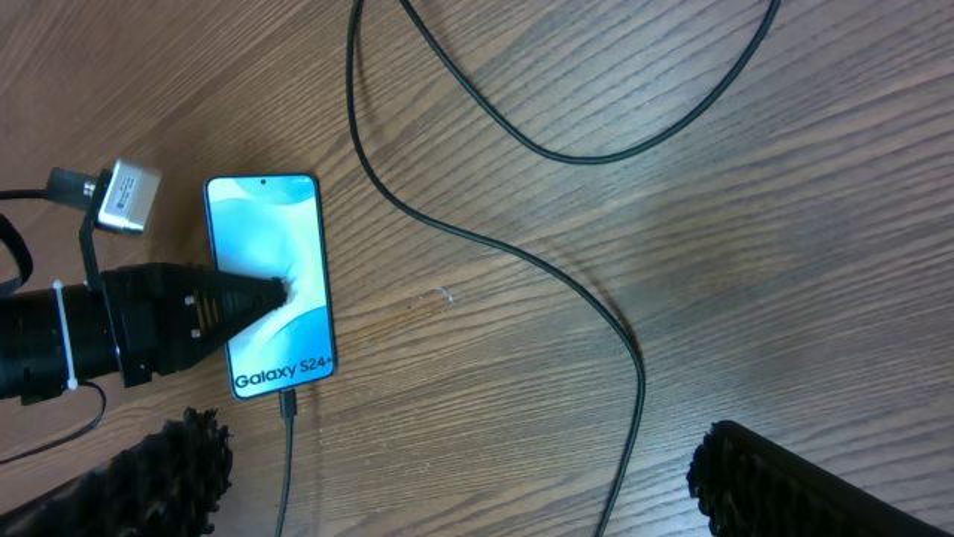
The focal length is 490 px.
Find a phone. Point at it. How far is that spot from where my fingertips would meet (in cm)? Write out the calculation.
Where the fingertips would meet: at (471, 444), depth ≈ 9.5 cm
Phone: at (263, 208), depth ≈ 34.7 cm
Ahead = object depth − fingertip depth = 34.7 − 9.5 = 25.2 cm
Right of the fingertips ≈ -15.0 cm
Down from the fingertips ≈ -7.7 cm
Straight-line distance = √(ahead² + right² + down²) = √(25.2² + (-15.0)² + (-7.7)²) = 30.3 cm
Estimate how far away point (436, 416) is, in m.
0.361
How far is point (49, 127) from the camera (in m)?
0.460
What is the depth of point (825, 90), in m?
0.248
